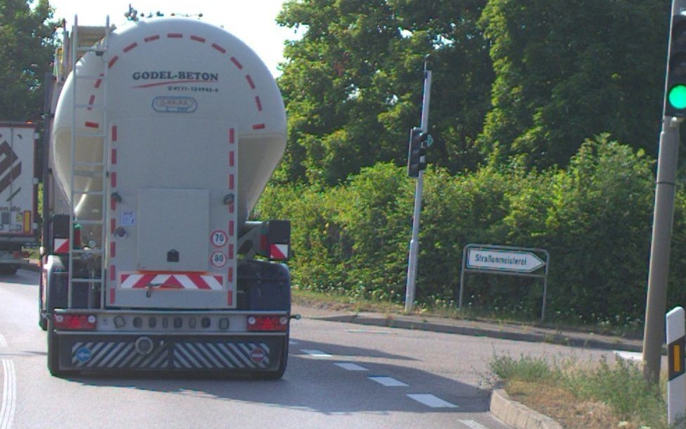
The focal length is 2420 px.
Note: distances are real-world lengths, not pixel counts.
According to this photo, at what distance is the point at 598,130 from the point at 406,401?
25256mm

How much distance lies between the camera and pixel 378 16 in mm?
55797

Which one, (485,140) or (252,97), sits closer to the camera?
(252,97)

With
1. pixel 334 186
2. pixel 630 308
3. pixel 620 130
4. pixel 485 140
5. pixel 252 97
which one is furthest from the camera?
pixel 485 140

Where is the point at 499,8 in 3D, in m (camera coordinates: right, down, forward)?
(3.39, -4.44, 52.72)

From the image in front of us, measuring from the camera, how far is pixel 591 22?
1874 inches

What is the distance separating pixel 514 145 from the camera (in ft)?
162

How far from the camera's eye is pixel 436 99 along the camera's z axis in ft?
171

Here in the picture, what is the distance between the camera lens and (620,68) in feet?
154

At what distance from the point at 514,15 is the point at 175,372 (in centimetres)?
2522

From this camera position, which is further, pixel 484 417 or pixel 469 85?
pixel 469 85

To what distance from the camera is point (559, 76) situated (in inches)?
1889

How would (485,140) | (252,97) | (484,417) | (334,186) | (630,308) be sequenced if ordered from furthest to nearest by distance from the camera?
(485,140) > (334,186) > (630,308) > (252,97) > (484,417)

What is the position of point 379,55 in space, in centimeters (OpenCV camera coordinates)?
(81, -353, 5408)

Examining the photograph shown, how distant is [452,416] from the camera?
20356 mm

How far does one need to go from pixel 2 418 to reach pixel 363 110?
120 ft

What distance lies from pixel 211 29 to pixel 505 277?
66.2 feet

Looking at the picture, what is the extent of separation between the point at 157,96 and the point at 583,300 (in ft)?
64.0

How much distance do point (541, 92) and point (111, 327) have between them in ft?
82.1

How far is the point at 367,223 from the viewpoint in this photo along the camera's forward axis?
155 feet

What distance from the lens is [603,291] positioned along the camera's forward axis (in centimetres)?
4304

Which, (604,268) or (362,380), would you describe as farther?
(604,268)

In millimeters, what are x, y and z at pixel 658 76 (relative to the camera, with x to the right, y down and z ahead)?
(6306, -2734, 48565)
